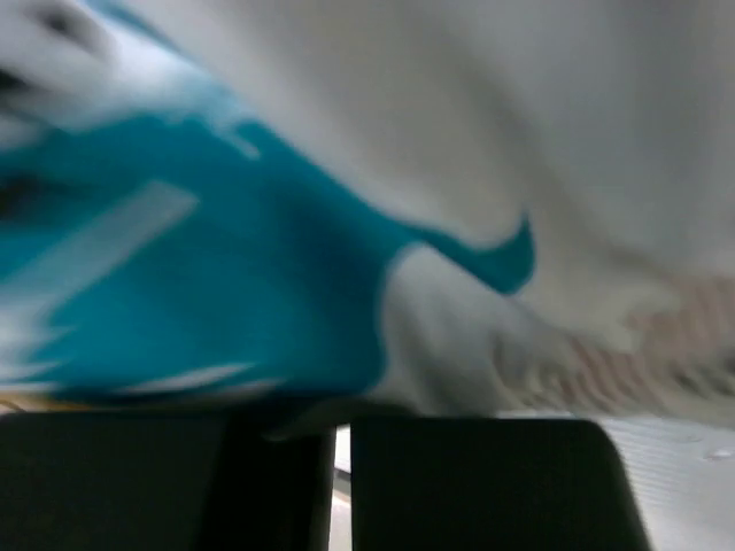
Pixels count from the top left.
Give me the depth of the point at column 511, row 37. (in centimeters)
7.8 centimeters
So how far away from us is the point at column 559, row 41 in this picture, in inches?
3.0 inches
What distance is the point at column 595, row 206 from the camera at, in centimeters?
9.1 centimeters
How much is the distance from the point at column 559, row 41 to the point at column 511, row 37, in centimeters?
0.8 centimeters
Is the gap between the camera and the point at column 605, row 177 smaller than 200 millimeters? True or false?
true
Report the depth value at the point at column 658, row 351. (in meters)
0.104 meters
